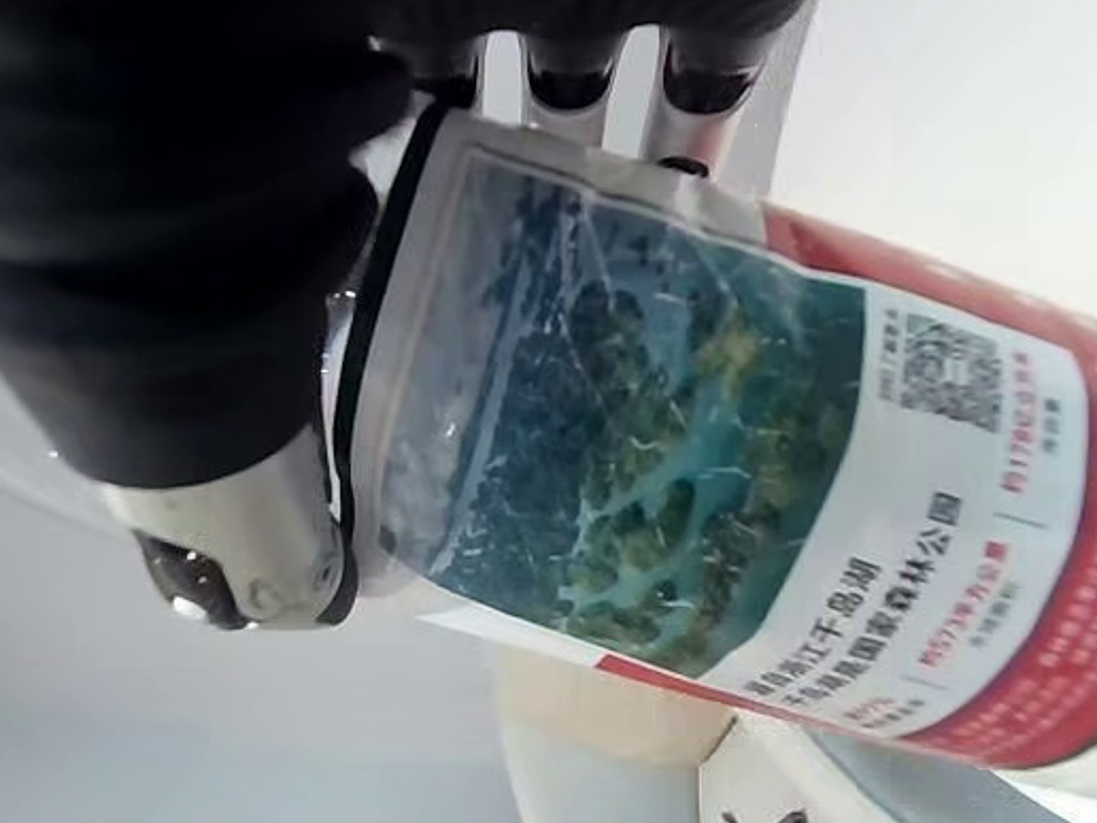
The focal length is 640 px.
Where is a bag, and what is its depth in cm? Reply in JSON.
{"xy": [711, 445], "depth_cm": 8.5}
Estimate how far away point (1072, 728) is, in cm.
9.1
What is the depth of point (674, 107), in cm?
12.8
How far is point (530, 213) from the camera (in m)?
0.08
